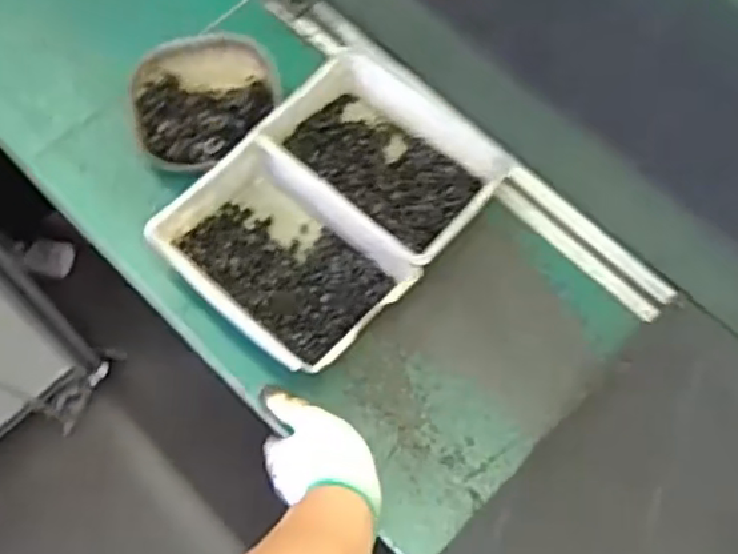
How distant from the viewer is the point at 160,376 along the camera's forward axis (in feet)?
5.030

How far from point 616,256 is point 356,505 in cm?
34.6

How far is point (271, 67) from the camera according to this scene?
0.816m

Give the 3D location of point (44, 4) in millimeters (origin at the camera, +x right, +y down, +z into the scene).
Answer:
(-342, -287, 863)

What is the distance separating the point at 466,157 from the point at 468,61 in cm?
13.5

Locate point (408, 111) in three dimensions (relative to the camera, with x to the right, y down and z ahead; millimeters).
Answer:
(37, -158, 785)

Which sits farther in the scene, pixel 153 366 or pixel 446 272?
pixel 153 366

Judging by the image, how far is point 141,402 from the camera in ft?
5.008

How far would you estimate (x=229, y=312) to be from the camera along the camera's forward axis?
718 millimetres

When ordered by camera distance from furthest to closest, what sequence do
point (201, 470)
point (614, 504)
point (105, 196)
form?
point (201, 470) > point (105, 196) > point (614, 504)

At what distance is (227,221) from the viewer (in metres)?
0.776

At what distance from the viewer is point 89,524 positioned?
4.949 feet

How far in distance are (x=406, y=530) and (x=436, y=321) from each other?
0.182 meters

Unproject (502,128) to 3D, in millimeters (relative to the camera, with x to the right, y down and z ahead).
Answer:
(132, -146, 814)

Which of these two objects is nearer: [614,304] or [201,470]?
[614,304]

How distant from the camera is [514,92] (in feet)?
2.695

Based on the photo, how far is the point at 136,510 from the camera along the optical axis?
154.3 centimetres

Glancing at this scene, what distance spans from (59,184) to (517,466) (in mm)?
499

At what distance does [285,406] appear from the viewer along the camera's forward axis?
27.27 inches

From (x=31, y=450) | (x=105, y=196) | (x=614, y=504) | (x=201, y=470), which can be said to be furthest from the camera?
(x=201, y=470)

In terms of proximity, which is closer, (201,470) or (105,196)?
(105,196)

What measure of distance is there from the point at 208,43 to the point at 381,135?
0.197 m

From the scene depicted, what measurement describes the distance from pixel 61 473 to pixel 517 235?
1.047m
